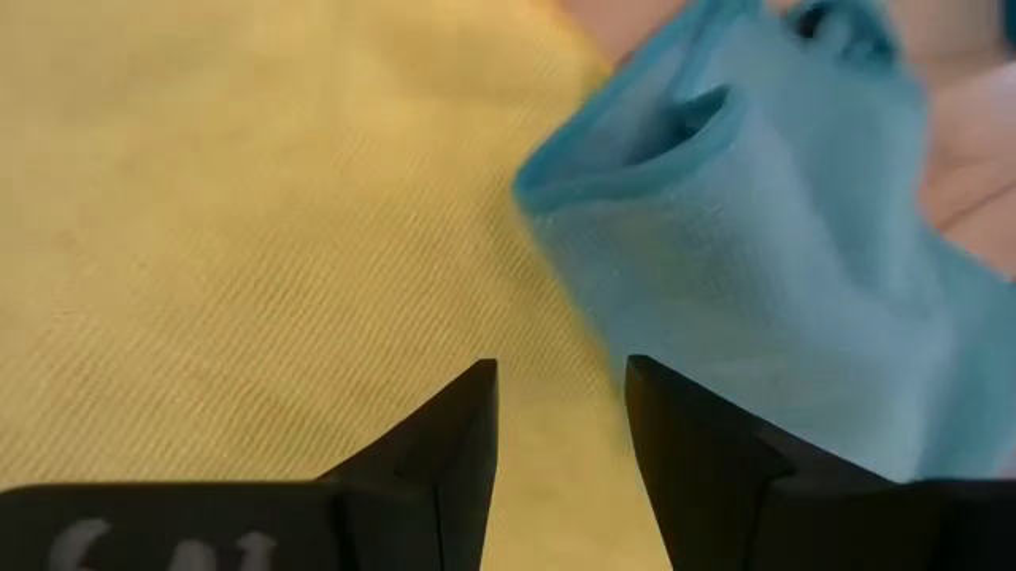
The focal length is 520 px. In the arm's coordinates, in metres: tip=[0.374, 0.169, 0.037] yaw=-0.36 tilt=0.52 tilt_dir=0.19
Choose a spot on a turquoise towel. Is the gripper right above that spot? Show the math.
Turquoise towel: pixel (756, 267)
Going straight down, the gripper lands at: (489, 349)
Offset right in the image ≈ 0.052 m
Offset up in the image ≈ 0.023 m
Image right, in the arm's axes = (cos(yaw), sin(yaw)) = (cos(-0.36), sin(-0.36)) = (0.936, -0.352)
Image up, in the arm's axes = (-sin(yaw), cos(yaw)) = (0.352, 0.936)
Move = offset right × image right + offset up × image up = 0.052 × (0.936, -0.352) + 0.023 × (0.352, 0.936) = (0.057, 0.003) m
New position = tip + move = (0.374, 0.169) + (0.057, 0.003) = (0.431, 0.172) m
Distance to move = √(0.057² + 0.003²) = 0.057 m
Lined up (within 0.02 m)? 0.057 ≥ 0.02, so no
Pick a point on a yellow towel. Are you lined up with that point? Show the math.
Yellow towel: pixel (270, 260)
Going straight down, the gripper lands at: (489, 349)
Offset right in the image ≈ -0.054 m
Offset up in the image ≈ 0.025 m
Image right, in the arm's axes = (cos(yaw), sin(yaw)) = (cos(-0.36), sin(-0.36)) = (0.936, -0.352)
Image up, in the arm's axes = (-sin(yaw), cos(yaw)) = (0.352, 0.936)
Move = offset right × image right + offset up × image up = -0.054 × (0.936, -0.352) + 0.025 × (0.352, 0.936) = (-0.042, 0.042) m
New position = tip + move = (0.374, 0.169) + (-0.042, 0.042) = (0.332, 0.211) m
Distance to move = √((-0.042)² + 0.042²) = 0.059 m
Lined up (within 0.02 m)? 0.059 ≥ 0.02, so no
